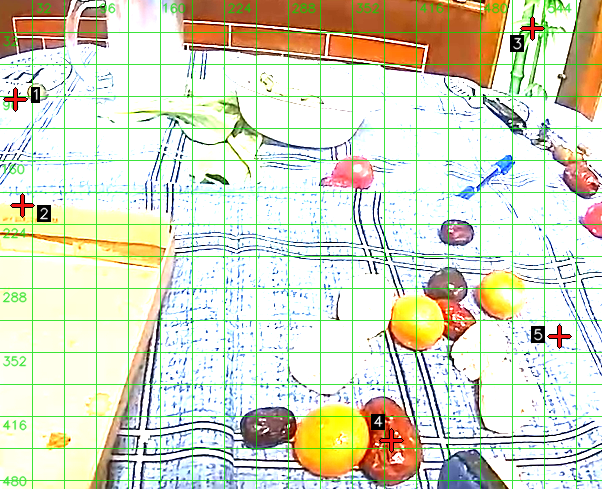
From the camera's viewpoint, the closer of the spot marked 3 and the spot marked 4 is the spot marked 4.
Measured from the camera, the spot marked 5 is 32.5 cm away.
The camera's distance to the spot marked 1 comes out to 54.2 cm.
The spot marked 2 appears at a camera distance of 30.4 cm.
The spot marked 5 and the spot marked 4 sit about 17.6 cm from each other.
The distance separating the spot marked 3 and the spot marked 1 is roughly 107.3 cm.
